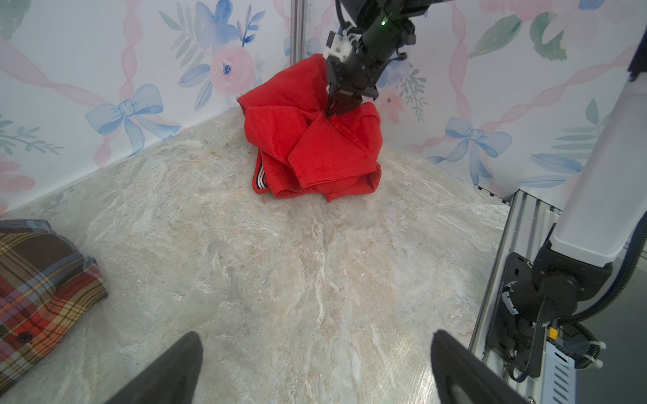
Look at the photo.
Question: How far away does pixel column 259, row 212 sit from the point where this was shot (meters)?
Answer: roughly 0.459 meters

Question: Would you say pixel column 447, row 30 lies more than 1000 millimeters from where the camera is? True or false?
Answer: false

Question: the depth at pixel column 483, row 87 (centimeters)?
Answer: roughly 53.5 centimeters

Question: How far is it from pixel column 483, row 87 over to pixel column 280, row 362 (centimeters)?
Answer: roughly 63.9 centimeters

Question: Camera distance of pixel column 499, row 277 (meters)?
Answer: roughly 0.439 meters

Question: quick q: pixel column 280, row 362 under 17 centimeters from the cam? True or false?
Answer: false

